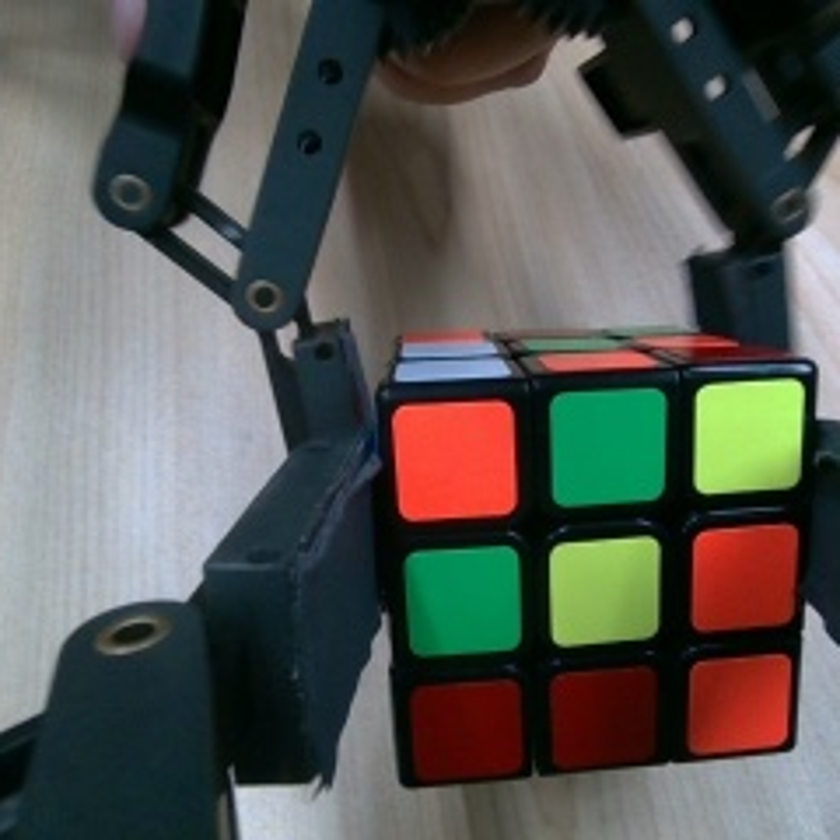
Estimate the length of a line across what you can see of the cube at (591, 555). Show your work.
True size ≈ 4.9 cm
Edges: (379, 559), (802, 552)
Size in pixels = √((802 - 379)² + (559 - 552)²) = 423 px
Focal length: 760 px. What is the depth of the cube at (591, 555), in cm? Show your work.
Depth = focal length × true size / size in pixels = 760 × 4.9 / 423 = 8.8 cm
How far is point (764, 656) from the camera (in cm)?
9.0
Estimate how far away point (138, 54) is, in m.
0.10
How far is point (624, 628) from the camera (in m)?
0.09
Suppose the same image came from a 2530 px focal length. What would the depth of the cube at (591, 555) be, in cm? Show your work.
Depth = focal length × true size / size in pixels = 2530 × 4.9 / 423 = 29.3 cm
